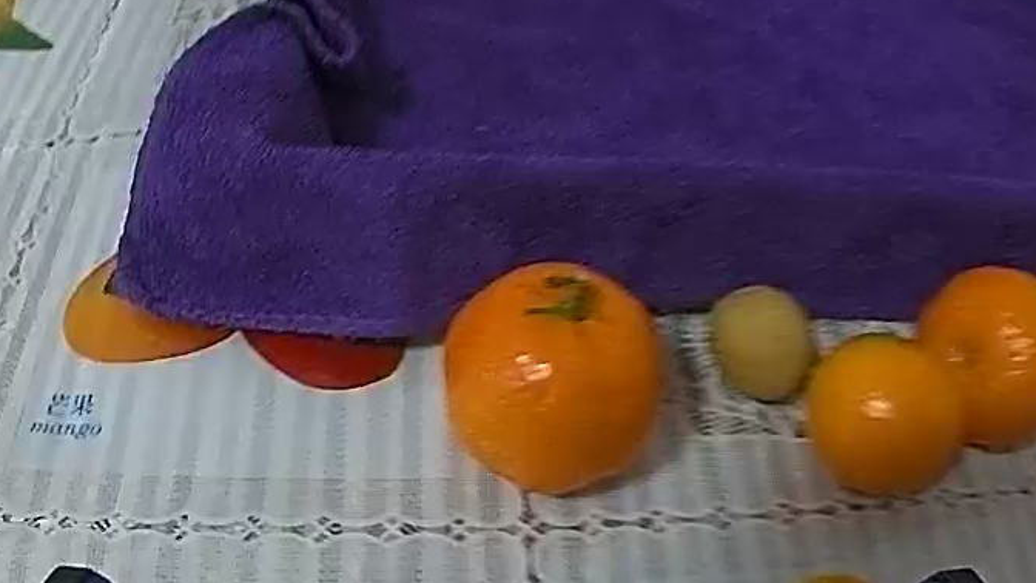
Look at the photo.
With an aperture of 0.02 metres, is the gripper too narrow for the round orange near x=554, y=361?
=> Yep
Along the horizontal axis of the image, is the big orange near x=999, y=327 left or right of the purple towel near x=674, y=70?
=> right
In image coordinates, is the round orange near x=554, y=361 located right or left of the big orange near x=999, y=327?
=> left
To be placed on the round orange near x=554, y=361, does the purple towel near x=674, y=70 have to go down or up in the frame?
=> down
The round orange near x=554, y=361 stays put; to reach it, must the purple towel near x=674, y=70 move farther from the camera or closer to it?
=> closer
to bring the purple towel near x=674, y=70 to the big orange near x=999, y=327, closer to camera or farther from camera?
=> closer
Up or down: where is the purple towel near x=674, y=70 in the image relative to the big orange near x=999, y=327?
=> up
